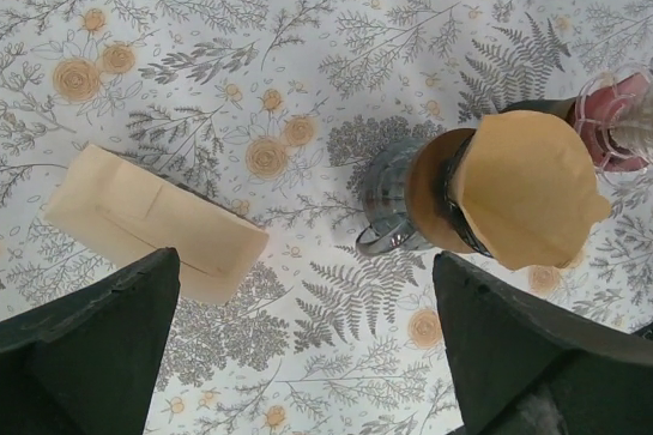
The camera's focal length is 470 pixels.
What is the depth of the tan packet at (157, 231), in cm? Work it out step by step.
Physical size ~ 13.2 cm
Edge pixels: (61, 183), (244, 275)
Size in pixels = sqrt((244 - 61)**2 + (275 - 183)**2) = 205 px
Depth = focal length * physical size / size in pixels = 470 * 13.2 / 205 = 30.3 cm
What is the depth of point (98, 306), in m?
0.094
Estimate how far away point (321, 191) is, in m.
0.457
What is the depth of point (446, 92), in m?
0.483
